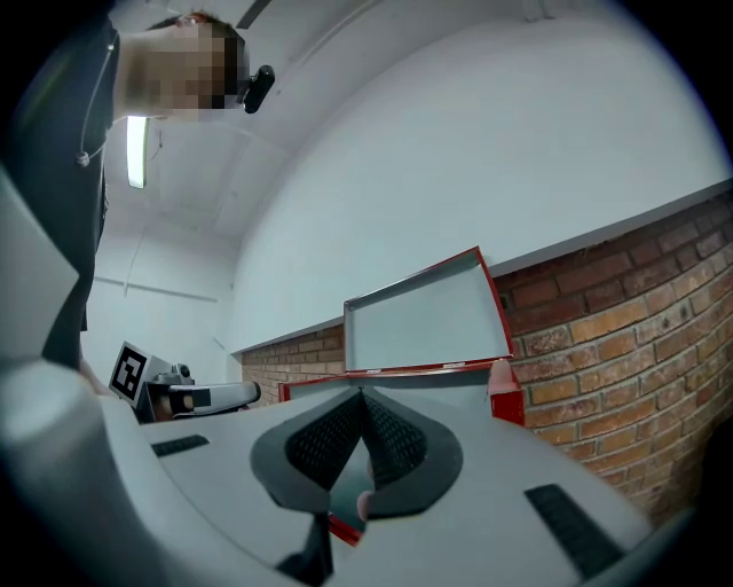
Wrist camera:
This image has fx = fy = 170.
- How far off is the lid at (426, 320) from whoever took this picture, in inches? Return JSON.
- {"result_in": 13.7}
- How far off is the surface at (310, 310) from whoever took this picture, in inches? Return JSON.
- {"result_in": 25.7}
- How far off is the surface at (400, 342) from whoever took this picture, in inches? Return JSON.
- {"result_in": 14.8}
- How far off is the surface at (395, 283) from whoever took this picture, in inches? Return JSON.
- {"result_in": 16.0}
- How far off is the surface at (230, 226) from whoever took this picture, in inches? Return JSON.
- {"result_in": 79.5}
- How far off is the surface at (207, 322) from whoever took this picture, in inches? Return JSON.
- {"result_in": 69.1}
